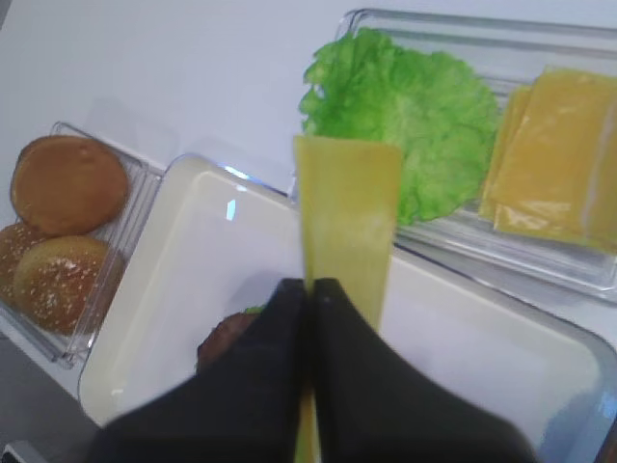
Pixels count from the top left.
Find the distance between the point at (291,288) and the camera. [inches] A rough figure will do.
4in
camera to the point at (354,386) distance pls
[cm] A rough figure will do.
7cm
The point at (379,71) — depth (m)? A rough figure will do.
0.31m
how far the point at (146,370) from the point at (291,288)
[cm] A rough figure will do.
37cm
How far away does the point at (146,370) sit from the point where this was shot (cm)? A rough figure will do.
43cm
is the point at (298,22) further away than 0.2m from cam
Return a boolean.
True
